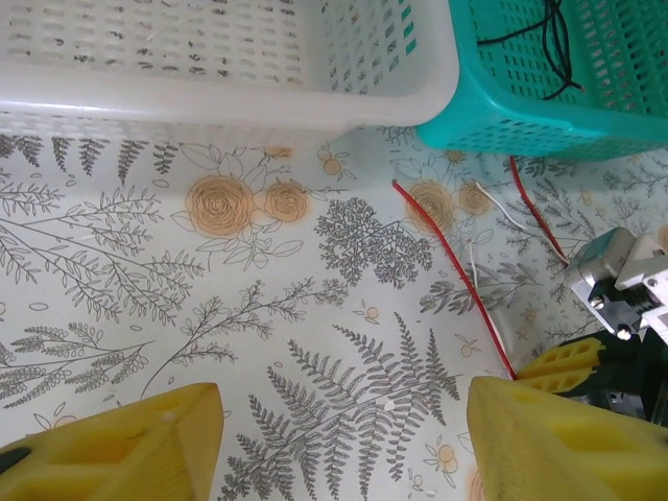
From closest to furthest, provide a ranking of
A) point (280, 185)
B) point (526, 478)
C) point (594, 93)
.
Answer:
1. point (526, 478)
2. point (280, 185)
3. point (594, 93)

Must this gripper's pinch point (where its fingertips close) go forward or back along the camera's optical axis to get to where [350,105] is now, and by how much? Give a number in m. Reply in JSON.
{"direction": "forward", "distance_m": 0.075}

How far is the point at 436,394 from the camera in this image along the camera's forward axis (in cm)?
26.4

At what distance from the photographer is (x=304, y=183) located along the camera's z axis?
0.269 meters

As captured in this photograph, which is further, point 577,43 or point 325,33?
point 577,43

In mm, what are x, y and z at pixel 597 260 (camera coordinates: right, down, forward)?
(120, 4, 186)

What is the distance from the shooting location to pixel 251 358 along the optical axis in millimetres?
232

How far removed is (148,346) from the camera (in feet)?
0.711

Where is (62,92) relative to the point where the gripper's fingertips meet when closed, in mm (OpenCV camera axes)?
(-93, -87, 40)

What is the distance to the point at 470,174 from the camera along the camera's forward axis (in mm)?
317

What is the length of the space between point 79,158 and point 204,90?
0.411ft

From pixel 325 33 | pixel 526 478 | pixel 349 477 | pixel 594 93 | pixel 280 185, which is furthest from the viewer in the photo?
pixel 594 93

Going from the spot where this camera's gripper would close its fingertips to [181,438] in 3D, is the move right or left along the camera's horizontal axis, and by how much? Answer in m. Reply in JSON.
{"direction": "left", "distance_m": 0.030}

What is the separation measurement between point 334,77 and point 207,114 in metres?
0.146

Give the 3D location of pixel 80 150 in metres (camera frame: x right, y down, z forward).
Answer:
(-0.146, -0.057, 0.230)

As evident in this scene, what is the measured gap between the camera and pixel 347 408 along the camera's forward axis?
0.243 metres

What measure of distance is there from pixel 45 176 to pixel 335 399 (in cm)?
20.6

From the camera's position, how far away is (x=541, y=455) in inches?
2.44

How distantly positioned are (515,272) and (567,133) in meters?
0.115

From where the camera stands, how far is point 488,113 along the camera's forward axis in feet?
0.715

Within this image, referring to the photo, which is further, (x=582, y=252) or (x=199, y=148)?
(x=199, y=148)

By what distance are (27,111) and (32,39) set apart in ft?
0.470

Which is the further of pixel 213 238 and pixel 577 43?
pixel 577 43

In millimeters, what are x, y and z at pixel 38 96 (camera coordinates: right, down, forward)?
(-98, -51, 132)

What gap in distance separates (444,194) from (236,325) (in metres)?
0.176

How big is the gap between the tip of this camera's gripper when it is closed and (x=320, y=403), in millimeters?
156

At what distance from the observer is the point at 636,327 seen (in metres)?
0.184
